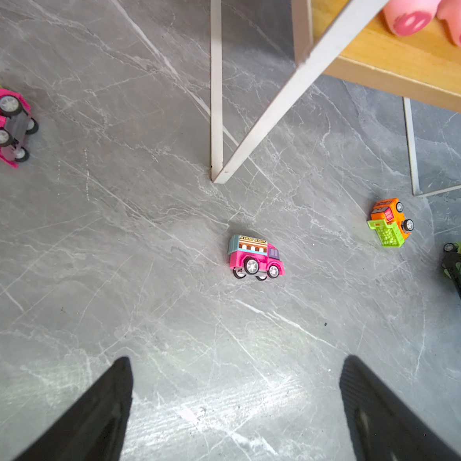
Give me the side offset to the pink car at (255,257), measured from the fingertips.
Right: 1.6 cm
The orange-green car at (393,226) within 10 cm of the fingers' ends? (Y/N)
N
Estimate how far from the lens the pink car at (255,257) is.
23.2 cm
